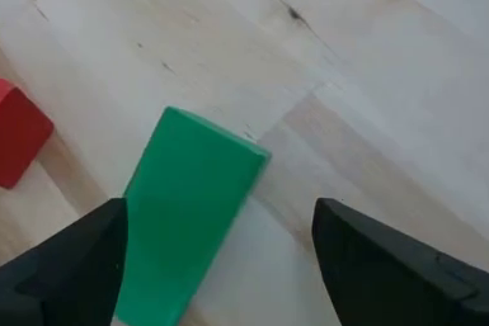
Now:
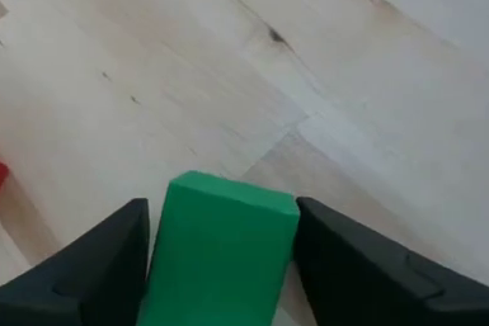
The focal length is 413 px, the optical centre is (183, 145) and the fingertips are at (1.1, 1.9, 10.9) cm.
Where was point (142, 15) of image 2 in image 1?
out of view
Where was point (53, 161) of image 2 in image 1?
[94, 120]
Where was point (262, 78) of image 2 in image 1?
[282, 49]
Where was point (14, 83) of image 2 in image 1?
[56, 51]
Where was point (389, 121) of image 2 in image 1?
[393, 89]
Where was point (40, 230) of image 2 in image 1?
[84, 181]
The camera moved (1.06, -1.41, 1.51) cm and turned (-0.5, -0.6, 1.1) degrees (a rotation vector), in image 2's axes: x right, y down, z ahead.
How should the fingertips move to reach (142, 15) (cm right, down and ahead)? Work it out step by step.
Match in image 1: out of view, so can't triangulate
Estimated depth: about 13.8 cm
Right of the camera = (x - centre x) * depth / focal length = (142 - 183) * 13.8 / 413 = -1.4 cm
Down from the camera = (y - centre y) * depth / focal length = (15 - 145) * 13.8 / 413 = -4.3 cm
Offset = (right, down, depth) - fingertips = (-1.4, -4.3, 13.8) - (1.1, 1.9, 10.9) = (-2.5, -6.2, 2.9) cm
If I closed now, would that point be between the fingertips? no
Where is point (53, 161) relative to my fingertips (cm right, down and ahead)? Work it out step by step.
Match in image 1: (94, 120)
Lens distortion: small
Corrected for the turn = (94, 120) rotated by (0.5, 0.6, -1.1) degrees = (98, 118)
Disparity in x = 98 - 53 = 45 px
Pixels from centre = 98 - 183 = -85 px
Depth = (focal length * move right - pixels from centre * move ahead) / disparity = (413 * 1.06 - (-85) * 1.51) / 45 = (437.78 - (-128.35)) / 45 = 566.13 / 45 = 12.6 cm
Right of the camera = (x - centre x) * depth / focal length = (53 - 183) * 12.6 / 413 = -4.0 cm
Down from the camera = (y - centre y) * depth / focal length = (161 - 145) * 12.6 / 413 = 0.5 cm
Offset = (right, down, depth) - fingertips = (-4.0, 0.5, 12.6) - (1.1, 1.9, 10.9) = (-5.1, -1.4, 1.7) cm
If I closed now, would that point be between the fingertips? no
